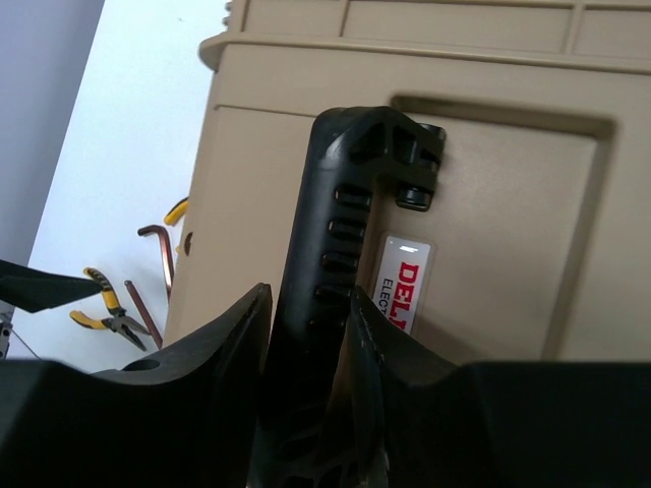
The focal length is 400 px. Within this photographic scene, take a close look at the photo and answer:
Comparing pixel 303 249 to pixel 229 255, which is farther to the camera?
pixel 229 255

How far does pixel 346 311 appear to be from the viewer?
13.5 centimetres

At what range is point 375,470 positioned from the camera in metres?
0.081

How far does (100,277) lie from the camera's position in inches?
22.82

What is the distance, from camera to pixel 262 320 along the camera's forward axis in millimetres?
130

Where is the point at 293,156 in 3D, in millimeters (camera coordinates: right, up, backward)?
(-15, 43, -183)

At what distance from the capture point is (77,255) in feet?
2.003

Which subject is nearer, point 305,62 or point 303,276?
point 303,276

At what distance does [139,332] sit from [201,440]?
536 millimetres

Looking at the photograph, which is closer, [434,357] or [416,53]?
[434,357]

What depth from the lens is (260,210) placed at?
0.188 m

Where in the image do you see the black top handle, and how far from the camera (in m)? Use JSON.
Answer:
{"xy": [351, 193], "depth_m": 0.133}

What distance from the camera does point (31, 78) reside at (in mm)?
600

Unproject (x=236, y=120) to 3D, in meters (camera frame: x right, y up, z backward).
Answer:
(-0.043, 0.063, -0.193)

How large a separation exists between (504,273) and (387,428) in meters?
0.116

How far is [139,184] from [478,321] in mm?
519

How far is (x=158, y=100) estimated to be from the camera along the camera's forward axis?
542mm

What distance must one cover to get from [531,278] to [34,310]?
0.392 m
